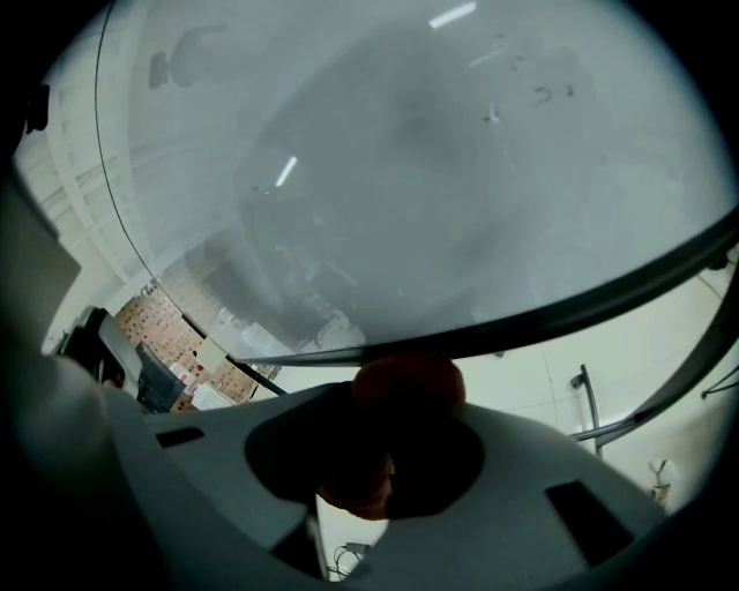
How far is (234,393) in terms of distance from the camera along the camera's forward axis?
202.2 centimetres

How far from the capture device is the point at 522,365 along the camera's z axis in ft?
2.096
